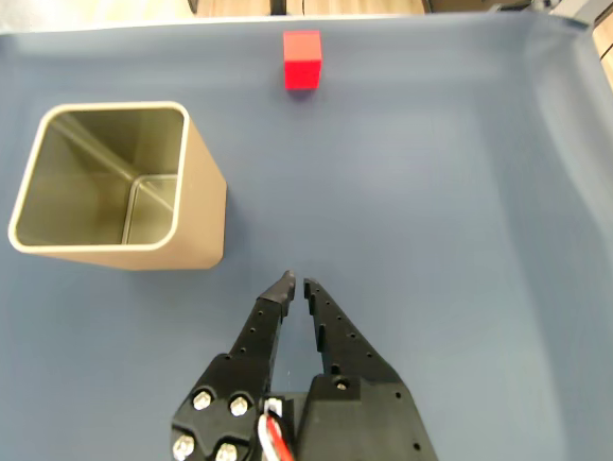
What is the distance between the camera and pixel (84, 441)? about 152 mm
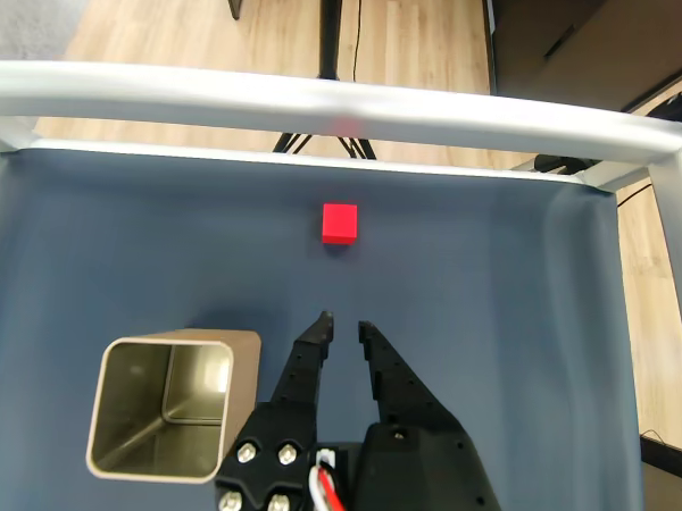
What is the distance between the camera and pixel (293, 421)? about 84 mm
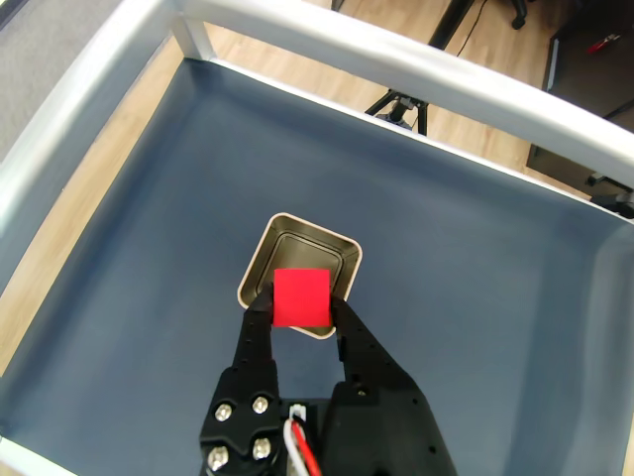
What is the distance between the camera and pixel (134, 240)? about 224 mm
